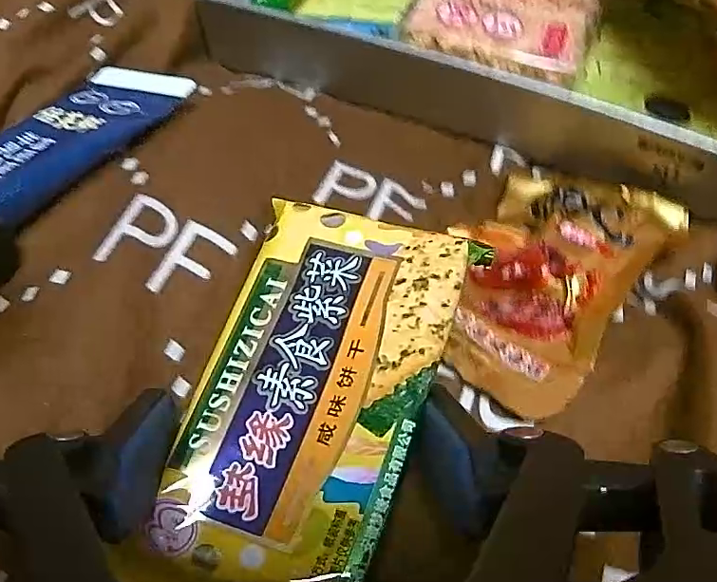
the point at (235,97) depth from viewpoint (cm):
23.5
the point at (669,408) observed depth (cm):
16.5
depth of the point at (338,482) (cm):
12.7
